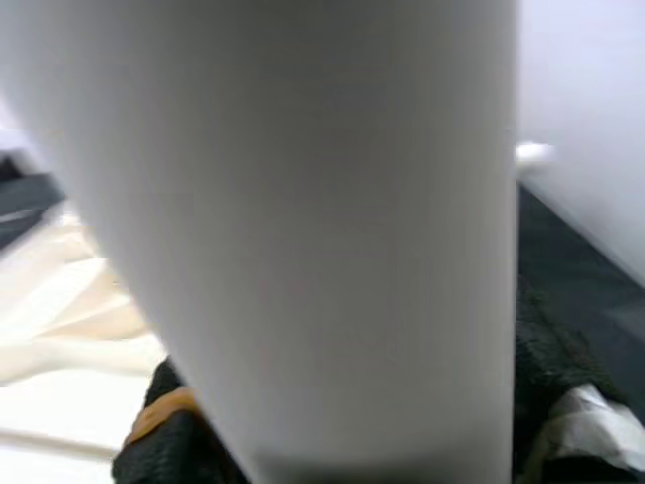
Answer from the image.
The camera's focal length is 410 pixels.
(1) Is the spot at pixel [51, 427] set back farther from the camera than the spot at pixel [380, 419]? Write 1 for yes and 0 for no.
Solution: 1
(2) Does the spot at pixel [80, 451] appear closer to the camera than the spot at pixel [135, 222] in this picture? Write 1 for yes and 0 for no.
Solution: 0
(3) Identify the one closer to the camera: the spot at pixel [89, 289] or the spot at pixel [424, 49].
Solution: the spot at pixel [424, 49]
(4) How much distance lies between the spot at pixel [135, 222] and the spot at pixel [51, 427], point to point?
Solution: ~24.1 cm
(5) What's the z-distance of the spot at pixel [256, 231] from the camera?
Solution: ~4.7 cm
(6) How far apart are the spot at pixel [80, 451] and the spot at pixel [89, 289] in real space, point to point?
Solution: ~16.4 cm
